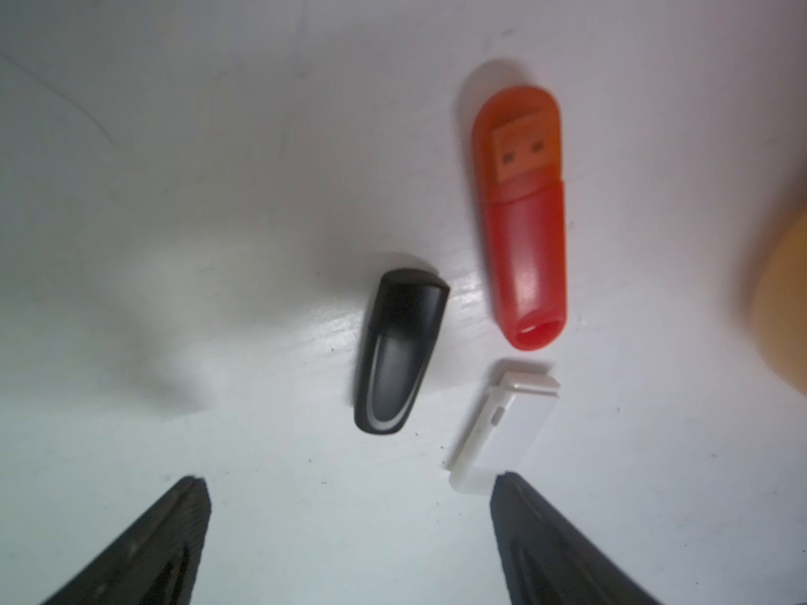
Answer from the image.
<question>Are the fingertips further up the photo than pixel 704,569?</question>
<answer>yes</answer>
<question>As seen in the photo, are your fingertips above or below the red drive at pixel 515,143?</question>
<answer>below</answer>
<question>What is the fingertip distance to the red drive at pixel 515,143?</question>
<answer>0.090 m</answer>
